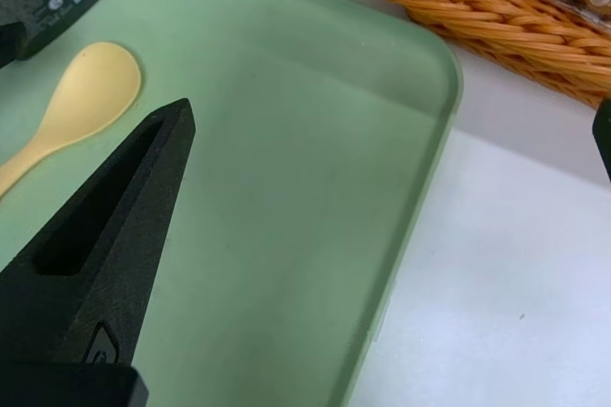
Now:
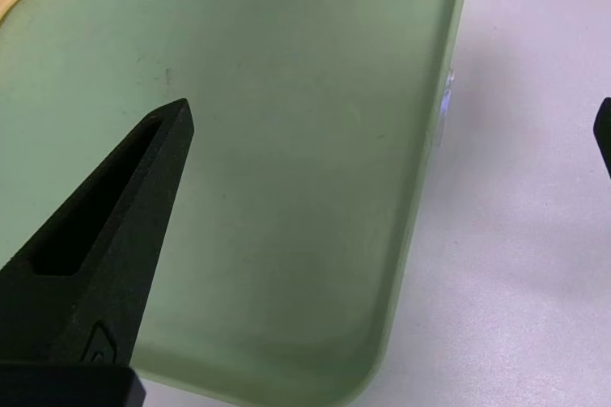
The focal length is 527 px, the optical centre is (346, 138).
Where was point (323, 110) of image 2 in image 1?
[287, 295]
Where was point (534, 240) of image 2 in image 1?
out of view
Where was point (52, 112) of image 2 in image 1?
hidden
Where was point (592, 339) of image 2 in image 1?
out of view
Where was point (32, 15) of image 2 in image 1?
[63, 165]
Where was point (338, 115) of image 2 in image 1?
[298, 301]
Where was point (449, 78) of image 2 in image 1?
[392, 288]
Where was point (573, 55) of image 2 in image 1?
[490, 287]
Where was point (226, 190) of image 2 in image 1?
[189, 349]
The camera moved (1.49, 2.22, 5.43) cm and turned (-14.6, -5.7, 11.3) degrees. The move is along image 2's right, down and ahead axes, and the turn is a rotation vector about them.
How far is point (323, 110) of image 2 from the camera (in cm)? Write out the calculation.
Match in image 1: (287, 295)
Lens distortion: small
Corrected for the turn = (287, 295) rotated by (14.6, 5.7, -11.3) degrees = (358, 160)
Shift in y = 160 - 110 = 50 px
Pixels from centre = 160 - 138 = 22 px
Depth = (focal length * move down - pixels from centre * move ahead) / shift = (527 * 2.22 - 22 * 5.43) / 50 = (1169.94 - 119.46) / 50 = 1050.48 / 50 = 21.0 cm
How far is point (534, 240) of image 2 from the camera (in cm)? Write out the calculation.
Match in image 1: out of view, so can't triangulate
Depth by eye: about 19.9 cm
